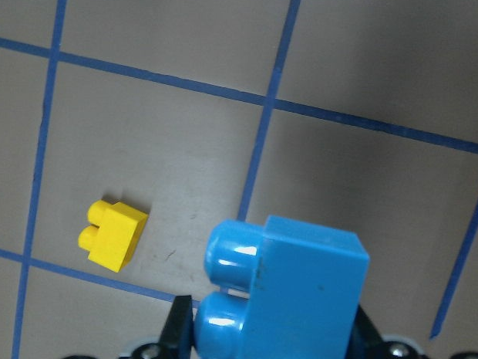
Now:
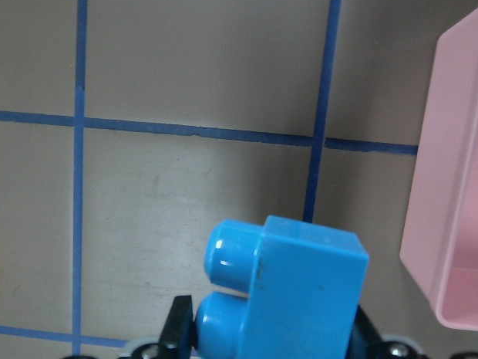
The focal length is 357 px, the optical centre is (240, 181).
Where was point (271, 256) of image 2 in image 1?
moved
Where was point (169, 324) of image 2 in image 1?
on the gripper
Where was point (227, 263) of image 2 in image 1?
moved
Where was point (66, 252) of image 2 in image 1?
hidden
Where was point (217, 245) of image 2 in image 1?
moved
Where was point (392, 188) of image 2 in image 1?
out of view
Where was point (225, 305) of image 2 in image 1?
moved
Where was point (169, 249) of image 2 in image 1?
hidden
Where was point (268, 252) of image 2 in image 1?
moved
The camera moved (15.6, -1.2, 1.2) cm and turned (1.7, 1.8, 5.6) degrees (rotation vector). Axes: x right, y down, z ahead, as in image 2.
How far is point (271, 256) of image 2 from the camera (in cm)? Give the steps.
In image 1: it moved, so can't triangulate
Estimated depth ≈ 11.9 cm
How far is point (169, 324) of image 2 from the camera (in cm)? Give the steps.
In image 1: it moves with the camera, so can't triangulate
Estimated depth ≈ 12.2 cm
